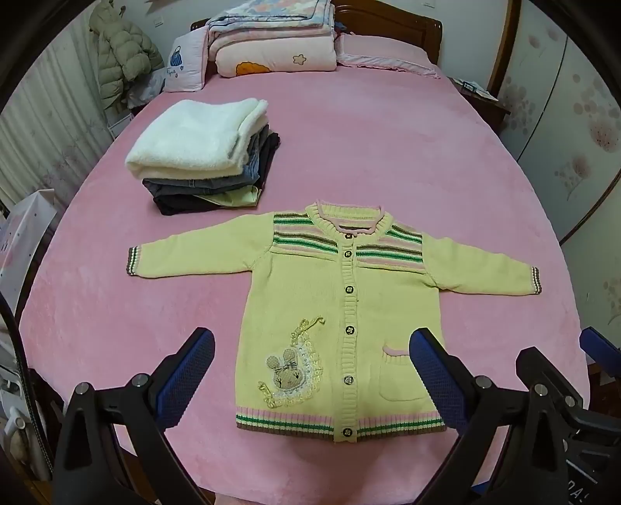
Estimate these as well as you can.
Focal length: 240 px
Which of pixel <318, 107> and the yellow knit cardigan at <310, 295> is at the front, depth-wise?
The yellow knit cardigan at <310, 295>.
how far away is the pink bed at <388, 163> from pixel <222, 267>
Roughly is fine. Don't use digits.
Eighteen inches.
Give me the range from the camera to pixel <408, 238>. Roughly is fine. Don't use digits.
Sixteen inches.
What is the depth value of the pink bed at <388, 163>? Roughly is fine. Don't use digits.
Twenty-one inches.
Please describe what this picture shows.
A child's cardigan is spread out on a bed in a bedroom, with a stack of folded clothes behind it and two dark gripper arms in the foreground.
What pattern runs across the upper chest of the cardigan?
It has horizontal stripes in green, brown, pink and pale colours.
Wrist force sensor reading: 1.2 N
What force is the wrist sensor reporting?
1.2 N
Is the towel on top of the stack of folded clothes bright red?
No, the item on top of that stack is white.
